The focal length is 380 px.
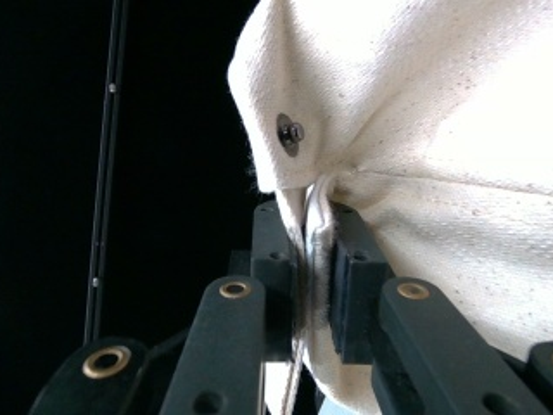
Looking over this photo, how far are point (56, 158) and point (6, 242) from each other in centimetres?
24.5

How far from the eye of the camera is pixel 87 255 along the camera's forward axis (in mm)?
995

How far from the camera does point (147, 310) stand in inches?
41.61

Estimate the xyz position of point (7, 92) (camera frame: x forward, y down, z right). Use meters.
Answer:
(0.884, -0.276, -0.645)

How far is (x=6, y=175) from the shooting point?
35.66 inches

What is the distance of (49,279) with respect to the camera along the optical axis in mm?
970

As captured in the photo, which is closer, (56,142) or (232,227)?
(56,142)

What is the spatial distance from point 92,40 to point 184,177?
0.41m

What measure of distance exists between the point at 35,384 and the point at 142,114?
2.554 ft

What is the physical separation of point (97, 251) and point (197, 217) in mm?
280

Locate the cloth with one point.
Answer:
(465,130)

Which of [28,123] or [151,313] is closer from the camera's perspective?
[28,123]

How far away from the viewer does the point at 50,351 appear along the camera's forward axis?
99.4 cm

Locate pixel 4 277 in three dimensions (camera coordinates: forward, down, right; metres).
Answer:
(0.932, 0.177, -0.688)

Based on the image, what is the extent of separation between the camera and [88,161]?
3.172 feet

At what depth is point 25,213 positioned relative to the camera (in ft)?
3.05

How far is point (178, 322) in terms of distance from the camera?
108.9cm
